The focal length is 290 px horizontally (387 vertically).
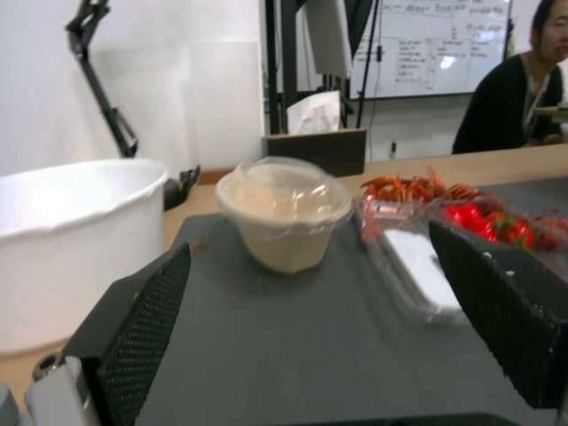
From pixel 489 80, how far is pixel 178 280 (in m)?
2.086

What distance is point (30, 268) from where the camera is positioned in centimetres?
22.5

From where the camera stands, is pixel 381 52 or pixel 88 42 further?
pixel 381 52

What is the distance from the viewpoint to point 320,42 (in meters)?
1.398

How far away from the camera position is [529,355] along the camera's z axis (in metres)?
0.070

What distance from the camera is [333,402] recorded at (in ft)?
0.640

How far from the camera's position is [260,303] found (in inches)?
11.35

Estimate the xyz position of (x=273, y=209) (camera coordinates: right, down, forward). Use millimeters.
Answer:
(-9, -4, 283)

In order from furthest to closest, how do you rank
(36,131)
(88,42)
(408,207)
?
(36,131)
(88,42)
(408,207)

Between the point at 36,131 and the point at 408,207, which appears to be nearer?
the point at 408,207

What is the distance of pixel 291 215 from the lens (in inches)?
10.89

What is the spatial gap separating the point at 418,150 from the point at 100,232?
10.339ft

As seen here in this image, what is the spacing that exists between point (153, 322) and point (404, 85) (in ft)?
9.424

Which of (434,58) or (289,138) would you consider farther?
(434,58)

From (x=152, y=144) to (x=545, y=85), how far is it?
195.2cm

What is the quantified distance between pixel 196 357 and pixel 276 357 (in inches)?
2.64

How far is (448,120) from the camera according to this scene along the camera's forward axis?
2.891m

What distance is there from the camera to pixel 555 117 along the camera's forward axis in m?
1.385

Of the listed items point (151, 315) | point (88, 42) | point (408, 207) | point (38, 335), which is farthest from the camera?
point (88, 42)

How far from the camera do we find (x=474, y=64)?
8.611 feet

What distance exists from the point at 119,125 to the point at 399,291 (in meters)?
0.533

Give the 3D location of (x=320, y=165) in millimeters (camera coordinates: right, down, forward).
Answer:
(84, -82, 639)

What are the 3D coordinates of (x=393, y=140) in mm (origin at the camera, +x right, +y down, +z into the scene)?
(1103, -559, 2883)
